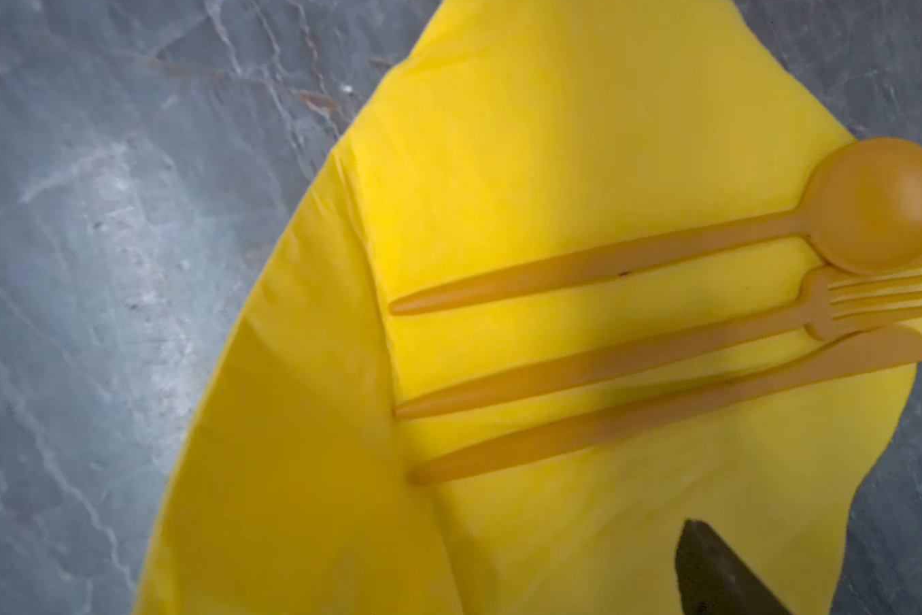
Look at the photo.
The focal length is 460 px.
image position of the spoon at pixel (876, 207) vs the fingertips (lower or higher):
higher
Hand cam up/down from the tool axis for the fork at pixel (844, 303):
up
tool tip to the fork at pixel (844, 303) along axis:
7.2 cm
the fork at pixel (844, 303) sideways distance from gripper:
right by 11.3 cm
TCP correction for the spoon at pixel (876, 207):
right by 11.8 cm and up by 4.3 cm
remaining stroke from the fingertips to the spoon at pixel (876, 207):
7.9 cm
